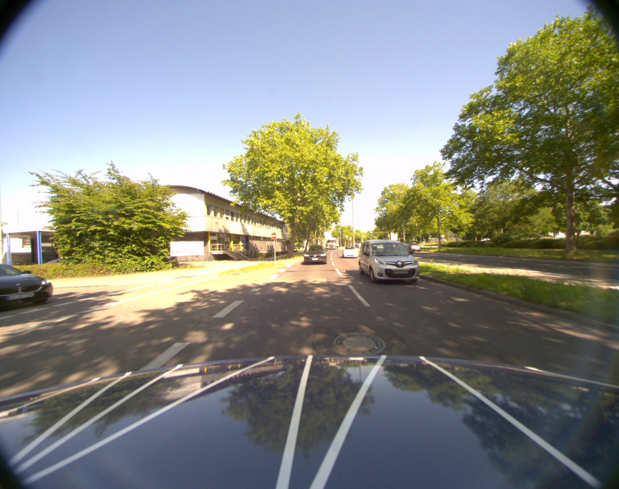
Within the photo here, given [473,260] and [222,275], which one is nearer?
[222,275]

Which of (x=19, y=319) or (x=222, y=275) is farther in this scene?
(x=222, y=275)

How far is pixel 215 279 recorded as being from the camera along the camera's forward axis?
1246 cm

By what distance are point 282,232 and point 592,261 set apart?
2128 inches

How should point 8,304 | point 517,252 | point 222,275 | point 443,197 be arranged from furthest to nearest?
1. point 443,197
2. point 517,252
3. point 222,275
4. point 8,304

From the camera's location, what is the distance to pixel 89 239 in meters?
17.7

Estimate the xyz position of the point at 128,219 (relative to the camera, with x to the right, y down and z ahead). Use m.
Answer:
(-13.44, -1.99, 16.01)

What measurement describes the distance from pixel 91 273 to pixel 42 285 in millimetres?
11702

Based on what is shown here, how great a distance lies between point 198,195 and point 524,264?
1208 inches

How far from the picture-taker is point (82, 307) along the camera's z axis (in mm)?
6716

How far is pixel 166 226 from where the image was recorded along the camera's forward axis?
683 inches

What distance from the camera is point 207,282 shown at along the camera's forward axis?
1139 cm

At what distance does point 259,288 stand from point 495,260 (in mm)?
15832

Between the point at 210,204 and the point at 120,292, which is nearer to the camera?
the point at 120,292

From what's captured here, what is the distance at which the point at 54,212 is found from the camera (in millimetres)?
14575

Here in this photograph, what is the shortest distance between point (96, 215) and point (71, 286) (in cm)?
492

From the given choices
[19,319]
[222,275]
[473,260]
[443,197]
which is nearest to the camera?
[19,319]

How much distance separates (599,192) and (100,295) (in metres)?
42.7

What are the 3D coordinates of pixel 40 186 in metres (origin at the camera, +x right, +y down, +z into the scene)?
(-17.90, -4.01, 14.39)

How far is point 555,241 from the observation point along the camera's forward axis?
24906mm

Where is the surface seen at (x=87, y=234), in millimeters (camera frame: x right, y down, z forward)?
(-15720, -872, 15272)

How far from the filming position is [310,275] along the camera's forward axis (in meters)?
10.9

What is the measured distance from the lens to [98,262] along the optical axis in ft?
52.1
